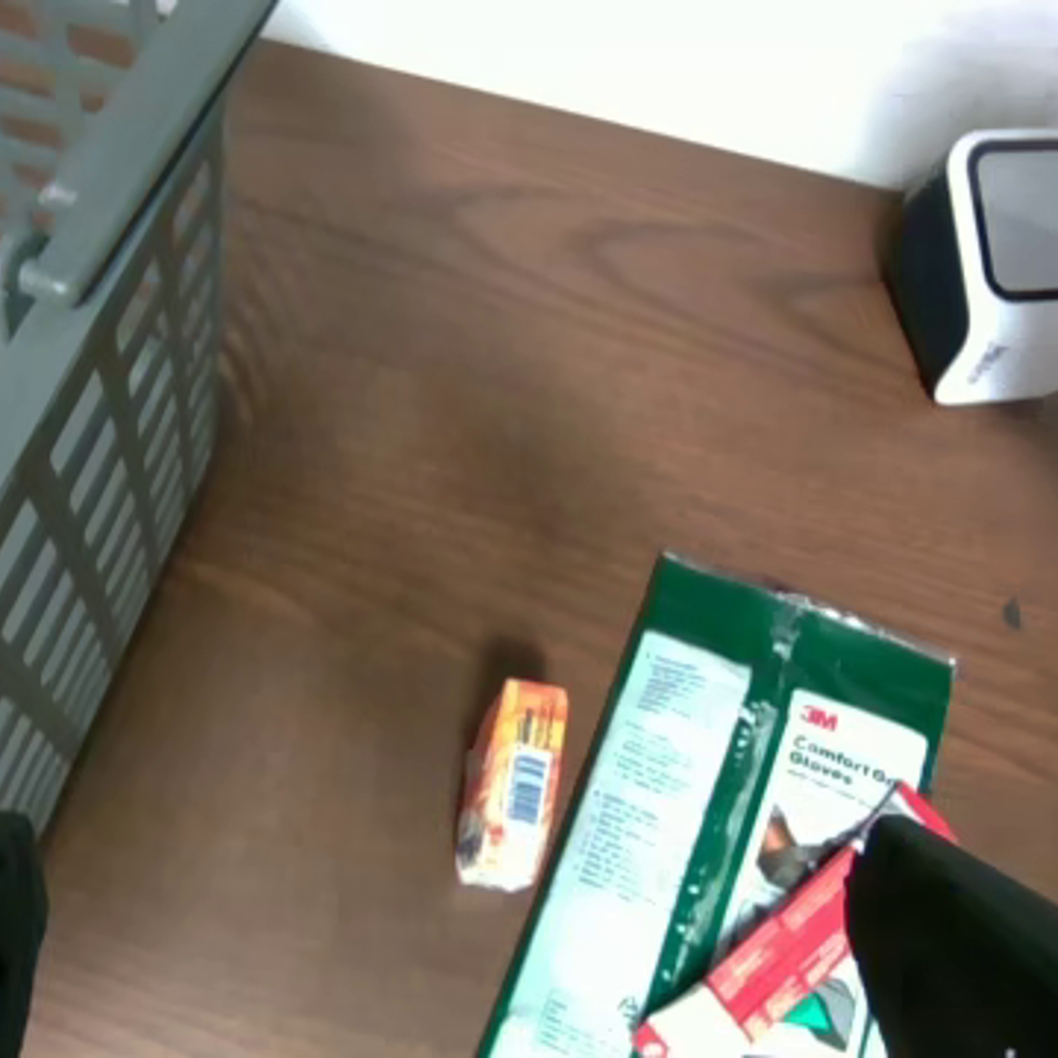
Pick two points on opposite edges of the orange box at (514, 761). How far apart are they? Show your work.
Actual size ~ 7.7 cm
Opposite edges: (497, 885), (526, 681)
Apparent size = sqrt((526 - 497)**2 + (885 - 681)**2) = 206 px
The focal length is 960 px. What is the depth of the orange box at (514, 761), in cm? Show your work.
Distance = focal length * actual size / apparent size = 960 * 7.7 / 206 = 35.9 cm
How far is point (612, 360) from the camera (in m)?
0.510
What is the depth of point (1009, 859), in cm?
42.3
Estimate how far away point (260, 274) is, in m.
0.507
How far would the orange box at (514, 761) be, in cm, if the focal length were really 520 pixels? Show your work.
Distance = focal length * actual size / apparent size = 520 * 7.7 / 206 = 19.4 cm
